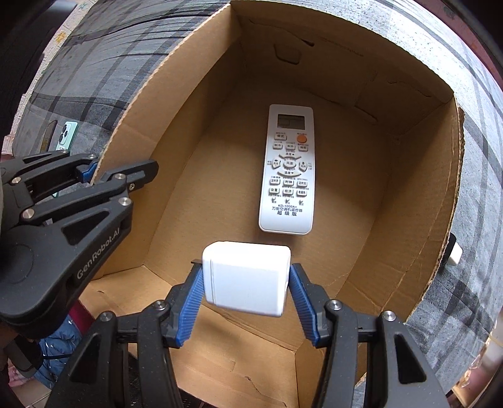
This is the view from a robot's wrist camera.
Could the gripper sweep through the whole right half of the photo and hit the part of the cardboard box at 388,119?
A: no B: yes
Answer:
B
Could the gripper sweep through the whole left half of the photo and hit the part of the cardboard box at 388,119?
A: yes B: no
Answer:
B
A rangefinder aimed at the white remote control accidentally measured the white charger block at 243,276 instead. Is the resulting reading for the white remote control too high or too low?
A: too low B: too high
Answer:
A
If both were identical tools, which would look smaller to this wrist camera, the white charger block at 243,276 or the white remote control?
A: the white remote control B: the white charger block
Answer:
A
